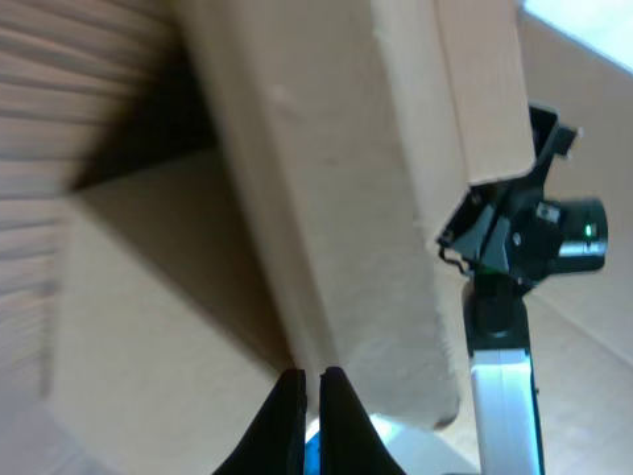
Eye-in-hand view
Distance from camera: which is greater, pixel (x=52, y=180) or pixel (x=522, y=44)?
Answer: Farther: pixel (x=522, y=44)
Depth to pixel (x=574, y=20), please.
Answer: Around 73.0 centimetres.
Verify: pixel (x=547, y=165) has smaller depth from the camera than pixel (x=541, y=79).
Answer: yes
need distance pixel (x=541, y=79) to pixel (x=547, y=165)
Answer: About 58.7 centimetres.
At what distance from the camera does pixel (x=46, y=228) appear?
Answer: 13.3 centimetres from the camera.
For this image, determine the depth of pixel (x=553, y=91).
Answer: Pixel (x=553, y=91) sits about 79.8 centimetres away.
